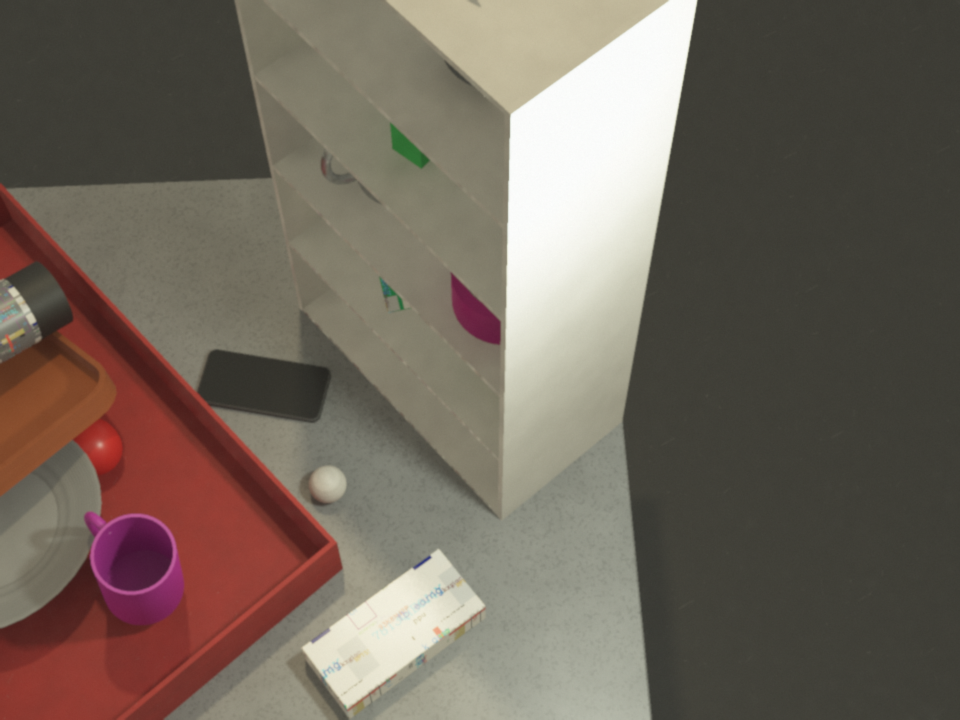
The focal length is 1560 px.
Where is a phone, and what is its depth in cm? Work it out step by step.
Location: (264, 385)
Opposite edges: (202, 375), (325, 396)
Apparent size = √((325 - 202)² + (396 - 375)²) = 125 px
True size ≈ 13.9 cm
Distance = focal length · true size / apparent size = 1560 · 13.9 / 125 = 173.5 cm
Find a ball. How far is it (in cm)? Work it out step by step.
Location: (327, 484)
Opposite edges: (314, 471), (340, 497)
Apparent size = √((340 - 314)² + (497 - 471)²) = 37 px
True size ≈ 3.9 cm
Distance = focal length · true size / apparent size = 1560 · 3.9 / 37 = 164.4 cm
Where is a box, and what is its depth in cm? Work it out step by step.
Location: (394, 633)
Opposite edges: (324, 684), (463, 580)
Apparent size = √((463 - 324)² + (684 - 580)²) = 174 px
True size ≈ 17.4 cm
Distance = focal length · true size / apparent size = 1560 · 17.4 / 174 = 156.0 cm
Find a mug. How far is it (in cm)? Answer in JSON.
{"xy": [136, 567], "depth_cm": 159.1}
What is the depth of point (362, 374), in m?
1.74
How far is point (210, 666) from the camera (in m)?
1.55
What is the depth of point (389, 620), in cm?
156.6
